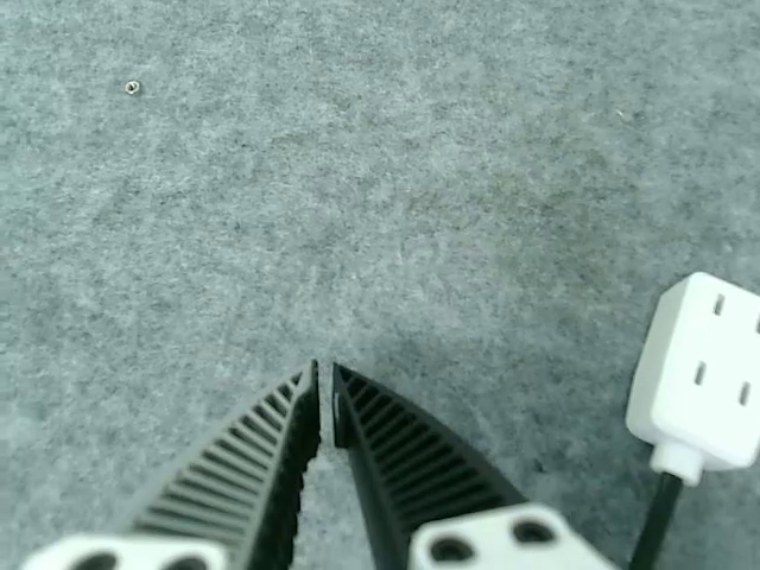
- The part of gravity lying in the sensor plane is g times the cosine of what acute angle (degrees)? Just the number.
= 72
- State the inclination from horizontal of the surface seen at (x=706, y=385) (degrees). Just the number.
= 2
